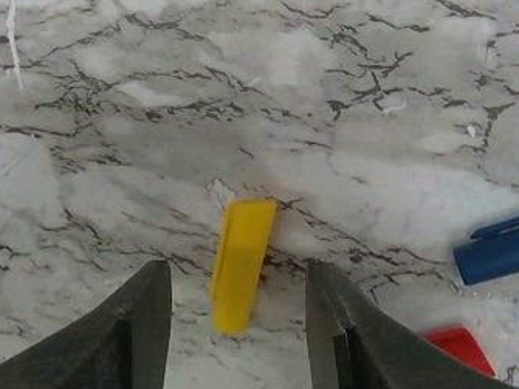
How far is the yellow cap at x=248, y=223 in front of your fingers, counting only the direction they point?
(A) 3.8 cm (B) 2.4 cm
(B) 2.4 cm
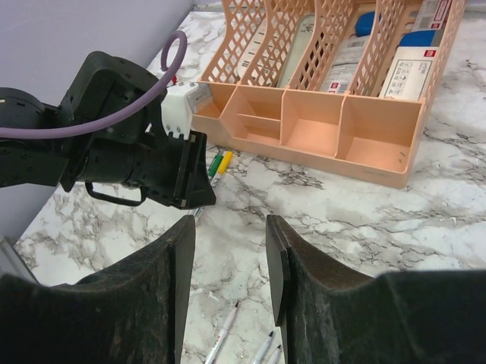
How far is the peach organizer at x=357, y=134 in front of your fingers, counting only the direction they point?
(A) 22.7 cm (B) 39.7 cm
(A) 22.7 cm
